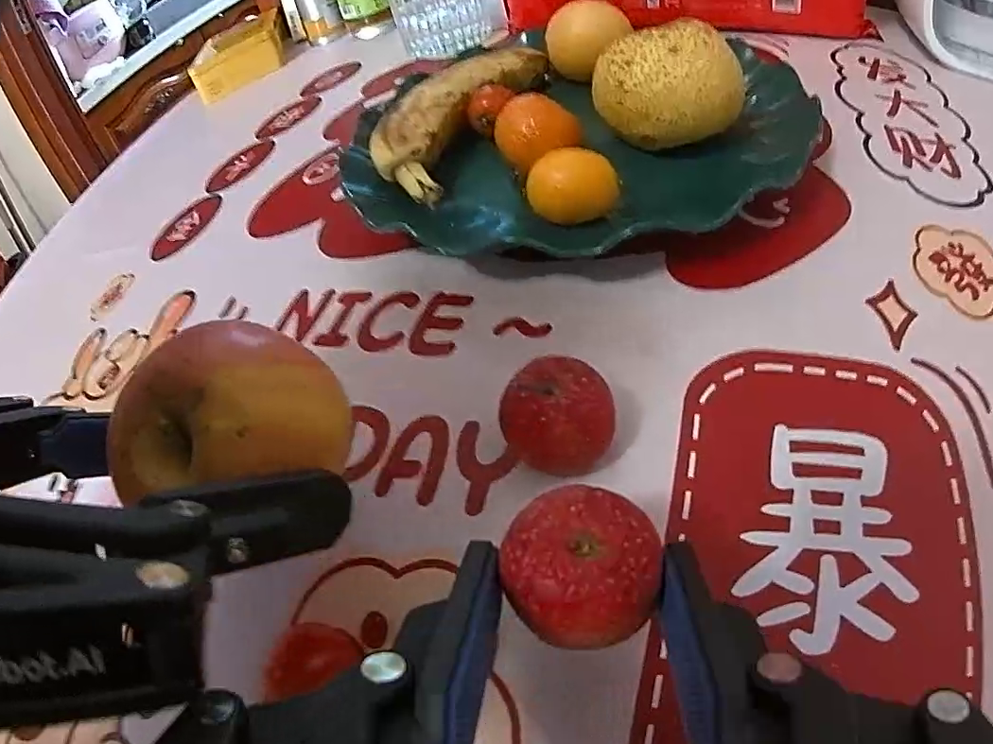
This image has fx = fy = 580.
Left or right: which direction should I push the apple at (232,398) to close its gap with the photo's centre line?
right

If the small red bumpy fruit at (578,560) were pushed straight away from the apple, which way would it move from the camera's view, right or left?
right

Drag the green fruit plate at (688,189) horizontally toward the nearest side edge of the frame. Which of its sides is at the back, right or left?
left

